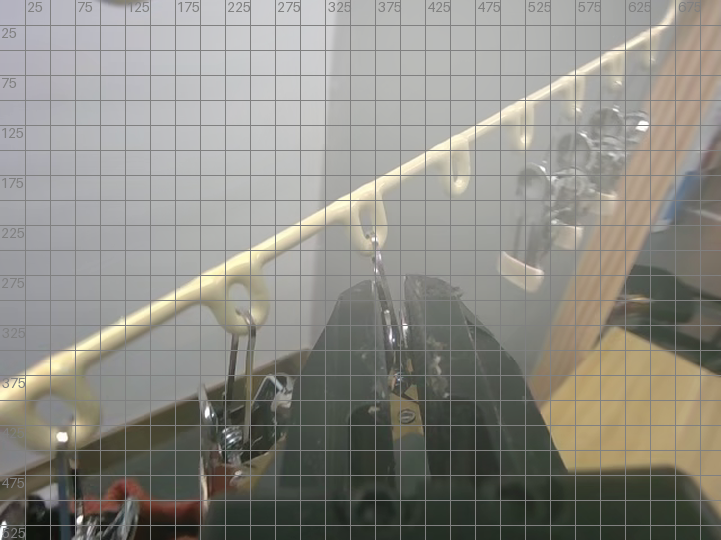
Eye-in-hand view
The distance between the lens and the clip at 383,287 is 0.099 m.
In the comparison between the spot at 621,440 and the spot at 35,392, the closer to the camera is the spot at 35,392.
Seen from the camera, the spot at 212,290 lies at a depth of 0.092 m.
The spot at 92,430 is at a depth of 0.089 m.
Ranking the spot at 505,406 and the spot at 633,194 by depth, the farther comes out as the spot at 633,194.
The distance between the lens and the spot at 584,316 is 0.457 m.
